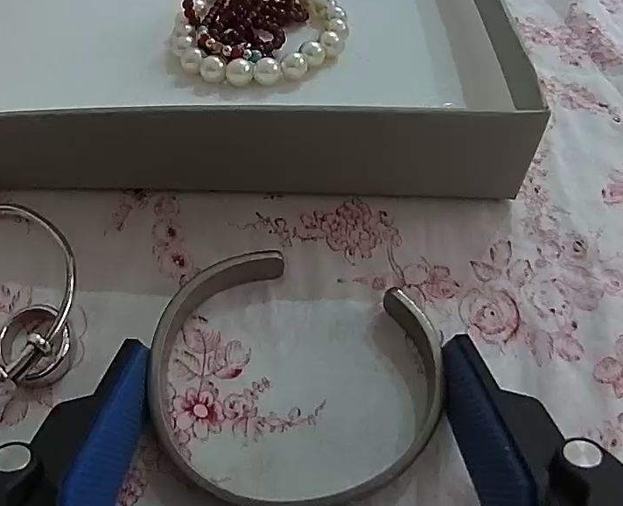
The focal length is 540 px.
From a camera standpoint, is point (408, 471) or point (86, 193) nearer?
point (408, 471)

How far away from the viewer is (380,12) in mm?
210

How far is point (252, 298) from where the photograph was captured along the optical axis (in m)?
0.136

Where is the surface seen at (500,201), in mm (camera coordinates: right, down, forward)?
(57, -15, 155)

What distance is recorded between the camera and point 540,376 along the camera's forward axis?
124 millimetres

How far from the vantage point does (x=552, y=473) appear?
0.074m

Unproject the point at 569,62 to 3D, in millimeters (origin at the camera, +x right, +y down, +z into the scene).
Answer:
(109, -78, 198)

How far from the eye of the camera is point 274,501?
10.6cm

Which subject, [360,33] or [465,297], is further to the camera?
[360,33]

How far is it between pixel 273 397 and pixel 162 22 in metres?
0.163

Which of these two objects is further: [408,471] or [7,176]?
[7,176]

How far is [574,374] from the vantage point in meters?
0.124

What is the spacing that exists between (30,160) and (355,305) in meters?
0.101

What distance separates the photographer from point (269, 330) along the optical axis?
13.2 cm

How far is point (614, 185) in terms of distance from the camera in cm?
15.9

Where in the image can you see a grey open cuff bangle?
(291, 486)

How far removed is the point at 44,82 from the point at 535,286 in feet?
0.612

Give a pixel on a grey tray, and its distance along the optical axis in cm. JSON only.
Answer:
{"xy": [125, 162], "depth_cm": 14.1}

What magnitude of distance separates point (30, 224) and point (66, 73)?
0.074 m
